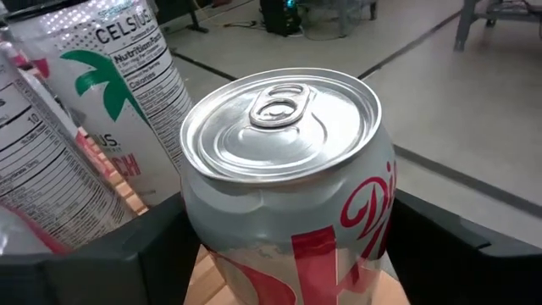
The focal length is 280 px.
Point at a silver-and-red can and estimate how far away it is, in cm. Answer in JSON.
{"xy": [291, 195], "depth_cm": 6.3}
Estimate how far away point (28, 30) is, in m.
0.101
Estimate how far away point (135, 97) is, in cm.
12.4
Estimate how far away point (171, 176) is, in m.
0.152
